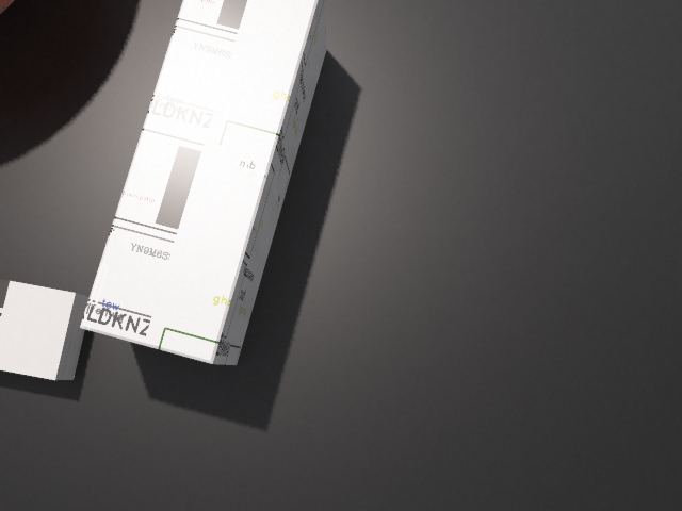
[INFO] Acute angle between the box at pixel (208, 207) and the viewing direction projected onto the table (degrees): 16°
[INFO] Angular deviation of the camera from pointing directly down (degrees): 8°
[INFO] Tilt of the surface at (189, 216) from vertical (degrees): 90°
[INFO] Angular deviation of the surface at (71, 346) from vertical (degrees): 0°
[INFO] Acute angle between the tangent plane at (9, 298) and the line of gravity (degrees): 90°
